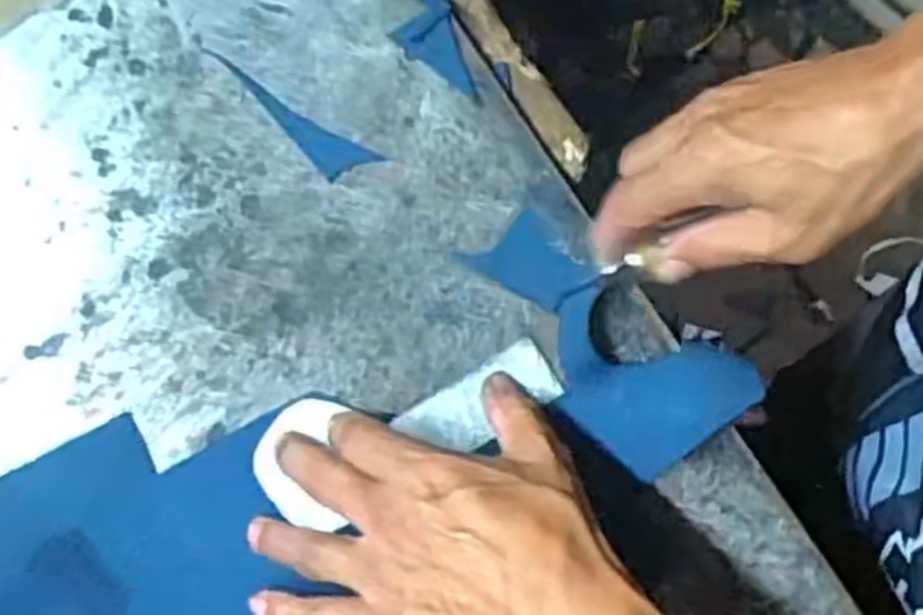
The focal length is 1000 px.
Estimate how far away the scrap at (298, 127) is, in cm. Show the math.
Opposite edges: (206, 51), (382, 162)
Real span ~ 10.3 cm
Span in the image = sqrt((382 - 206)**2 + (162 - 51)**2) = 208 px
Distance from the camera = focal length * real span / span in the image = 1000 * 10.3 / 208 = 49.5 cm
